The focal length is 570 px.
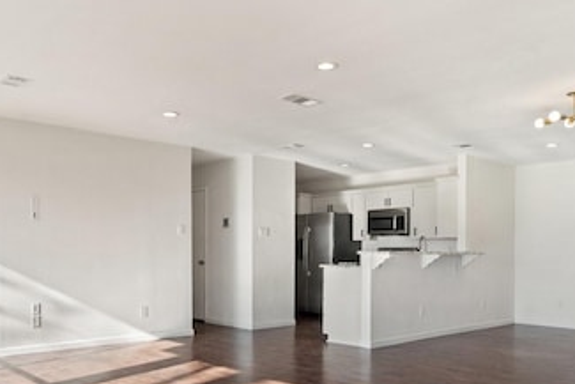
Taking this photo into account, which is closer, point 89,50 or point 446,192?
point 89,50

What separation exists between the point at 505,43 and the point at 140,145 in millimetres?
4481

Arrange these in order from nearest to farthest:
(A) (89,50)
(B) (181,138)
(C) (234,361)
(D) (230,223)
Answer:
(A) (89,50), (C) (234,361), (B) (181,138), (D) (230,223)

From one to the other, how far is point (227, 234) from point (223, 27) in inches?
199

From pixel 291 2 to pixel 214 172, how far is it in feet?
18.3

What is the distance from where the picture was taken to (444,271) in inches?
318

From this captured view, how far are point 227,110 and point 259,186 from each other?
2595 millimetres

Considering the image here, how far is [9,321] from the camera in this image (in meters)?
5.77

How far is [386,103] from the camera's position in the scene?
549cm

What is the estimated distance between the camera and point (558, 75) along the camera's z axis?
15.4ft

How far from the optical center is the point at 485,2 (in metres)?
3.37

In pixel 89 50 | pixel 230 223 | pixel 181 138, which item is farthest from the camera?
pixel 230 223

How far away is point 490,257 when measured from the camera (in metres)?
8.95

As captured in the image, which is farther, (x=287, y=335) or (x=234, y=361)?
(x=287, y=335)

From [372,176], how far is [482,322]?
9.91 feet

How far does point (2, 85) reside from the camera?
15.9ft

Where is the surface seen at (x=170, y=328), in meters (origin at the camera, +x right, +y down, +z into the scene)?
(-1.50, 1.74, 7.11)

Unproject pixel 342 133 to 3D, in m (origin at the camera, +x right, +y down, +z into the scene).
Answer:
(0.62, -0.66, 6.80)

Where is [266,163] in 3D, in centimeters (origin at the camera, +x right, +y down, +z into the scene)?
(-32, -39, 835)

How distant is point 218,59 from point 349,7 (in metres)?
1.19

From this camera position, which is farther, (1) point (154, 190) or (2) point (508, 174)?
(2) point (508, 174)

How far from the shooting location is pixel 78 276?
20.8ft

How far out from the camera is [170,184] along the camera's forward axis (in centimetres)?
731
